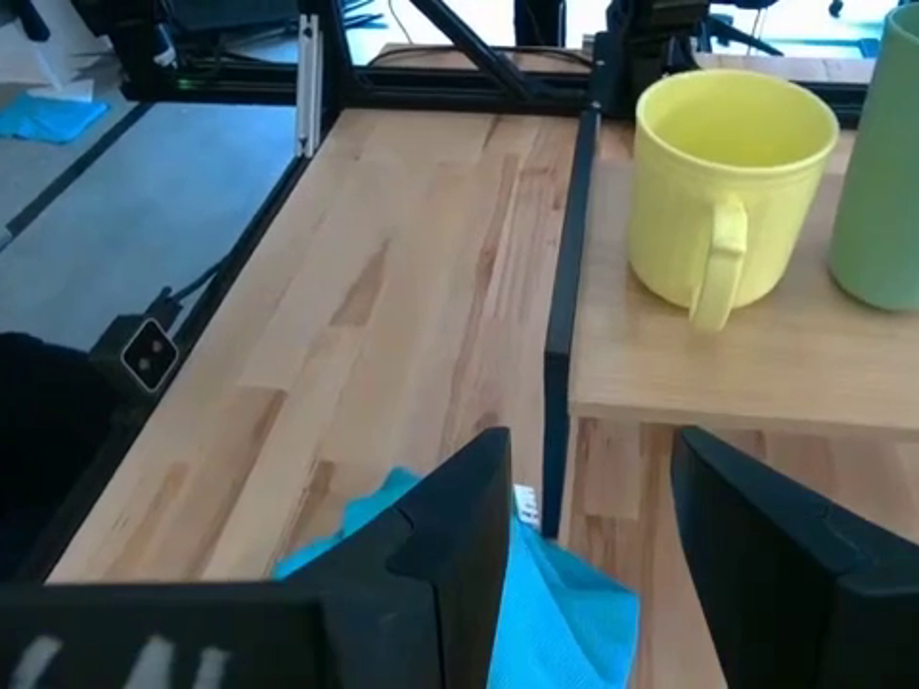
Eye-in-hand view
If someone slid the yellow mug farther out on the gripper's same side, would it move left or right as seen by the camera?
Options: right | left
right
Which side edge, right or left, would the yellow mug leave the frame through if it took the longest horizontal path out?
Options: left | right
left
